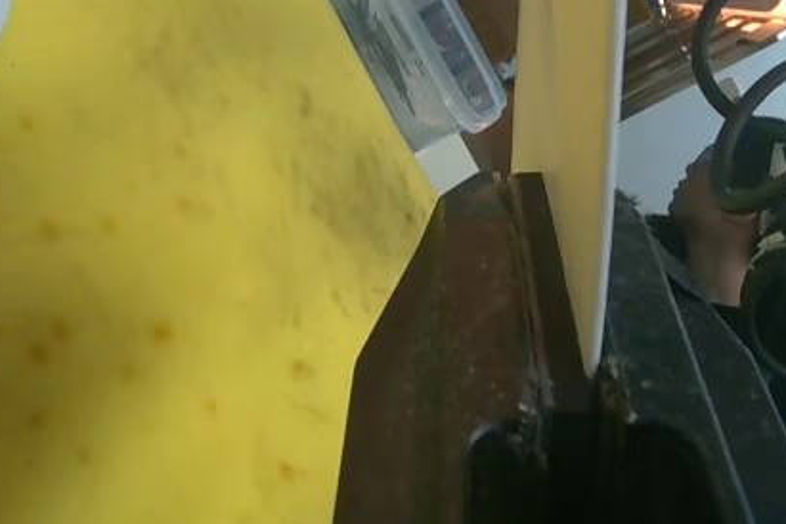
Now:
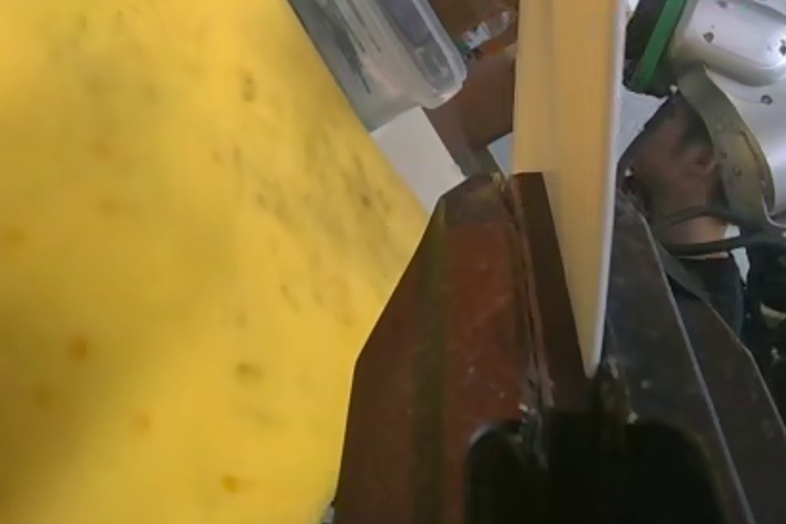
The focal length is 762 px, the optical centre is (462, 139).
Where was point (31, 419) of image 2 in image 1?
[120, 392]
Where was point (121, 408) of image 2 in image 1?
[194, 390]
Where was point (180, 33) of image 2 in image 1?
[248, 49]
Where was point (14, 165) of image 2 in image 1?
[108, 161]
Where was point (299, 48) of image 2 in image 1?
[351, 69]
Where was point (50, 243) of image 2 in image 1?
[137, 235]
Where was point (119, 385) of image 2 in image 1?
[193, 369]
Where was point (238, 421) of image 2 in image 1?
[292, 414]
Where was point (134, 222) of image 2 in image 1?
[207, 221]
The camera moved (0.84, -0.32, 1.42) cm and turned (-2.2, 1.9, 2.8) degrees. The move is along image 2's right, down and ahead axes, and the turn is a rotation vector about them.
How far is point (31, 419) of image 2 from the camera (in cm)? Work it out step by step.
In image 1: (120, 392)
Lens distortion: small
Without the rotation = (120, 392) rotated by (2.2, -1.9, -2.8) degrees = (106, 380)
Parallax in x = 106 - 31 = 75 px
Pixels from centre = 106 - 462 = -356 px
Depth = (focal length * move right - pixels from centre * move ahead) / parallax = (762 * 0.84 - (-356) * 1.42) / 75 = (640.08 - (-505.52)) / 75 = 1145.6 / 75 = 15.3 cm
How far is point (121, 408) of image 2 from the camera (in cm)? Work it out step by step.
In image 1: (194, 390)
Lens distortion: small
Without the rotation = (194, 390) rotated by (2.2, -1.9, -2.8) degrees = (181, 374)
Parallax in x = 181 - 121 = 60 px
Pixels from centre = 181 - 462 = -281 px
Depth = (focal length * move right - pixels from centre * move ahead) / parallax = (762 * 0.84 - (-281) * 1.42) / 60 = (640.08 - (-399.02)) / 60 = 1039.1 / 60 = 17.3 cm
